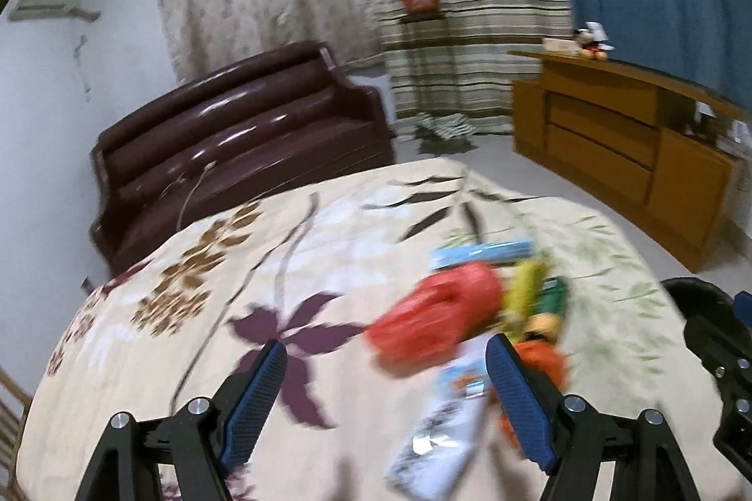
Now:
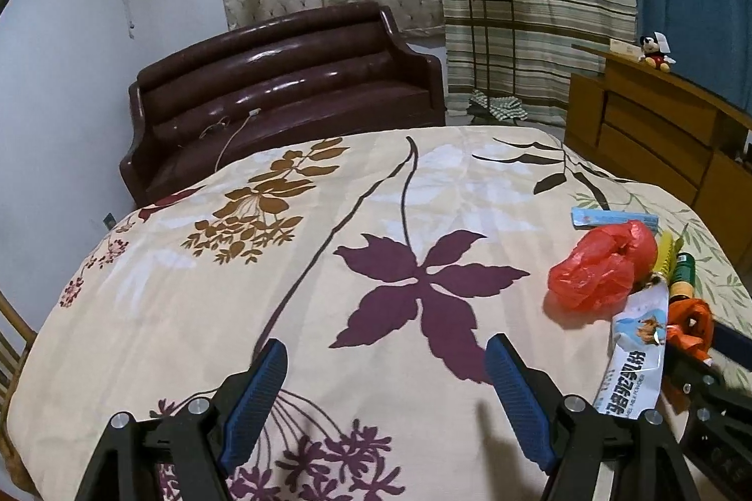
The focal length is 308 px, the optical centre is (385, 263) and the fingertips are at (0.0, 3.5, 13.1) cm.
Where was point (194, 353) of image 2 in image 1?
[137, 407]
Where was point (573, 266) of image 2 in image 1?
[385, 323]
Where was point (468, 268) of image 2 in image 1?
[315, 329]
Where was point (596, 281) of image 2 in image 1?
[407, 336]
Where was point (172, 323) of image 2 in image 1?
[125, 385]
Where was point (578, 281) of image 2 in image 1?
[390, 337]
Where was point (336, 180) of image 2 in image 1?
[241, 251]
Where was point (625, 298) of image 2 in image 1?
[452, 347]
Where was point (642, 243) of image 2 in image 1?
[475, 288]
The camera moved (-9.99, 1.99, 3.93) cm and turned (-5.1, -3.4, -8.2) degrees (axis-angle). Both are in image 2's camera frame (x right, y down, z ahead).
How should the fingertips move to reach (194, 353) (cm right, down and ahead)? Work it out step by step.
Match in image 1: (137, 407)
Lens distortion: too large to triangulate
Depth by eye ≈ 17.1 cm
Right of the camera ≈ -12.9 cm
Down from the camera ≈ 6.0 cm
From the fingertips = (right, down, depth) − fingertips = (-12.9, 6.0, 17.1) − (0.0, 3.5, 13.1) = (-12.9, 2.5, 4.0) cm
If I closed now, would that point be between the fingertips? no
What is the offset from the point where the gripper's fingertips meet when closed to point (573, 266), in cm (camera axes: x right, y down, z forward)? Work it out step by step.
Match in image 1: (385, 323)
Lens distortion: too large to triangulate
Depth by eye ≈ 14.9 cm
Right of the camera ≈ 10.5 cm
Down from the camera ≈ 0.2 cm
From the fingertips = (right, down, depth) − fingertips = (10.5, 0.2, 14.9) − (0.0, 3.5, 13.1) = (10.5, -3.3, 1.8) cm
If I closed now, would that point be between the fingertips? no
